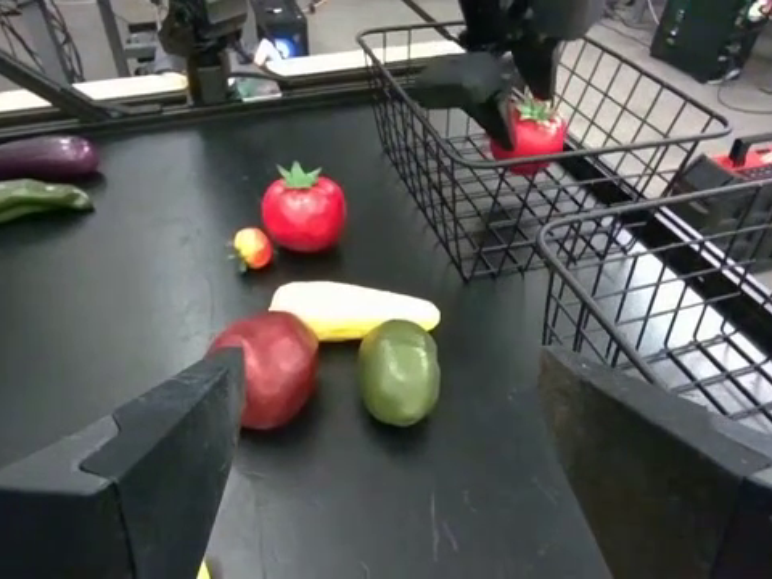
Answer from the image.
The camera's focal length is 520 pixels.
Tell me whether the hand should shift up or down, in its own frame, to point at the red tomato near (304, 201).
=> down
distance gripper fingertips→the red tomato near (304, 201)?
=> 0.326 meters
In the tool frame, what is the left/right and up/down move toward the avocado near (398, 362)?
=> right by 0.015 meters; down by 0.099 meters
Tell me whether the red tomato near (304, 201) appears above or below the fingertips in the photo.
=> above
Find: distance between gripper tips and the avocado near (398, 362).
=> 0.209 meters
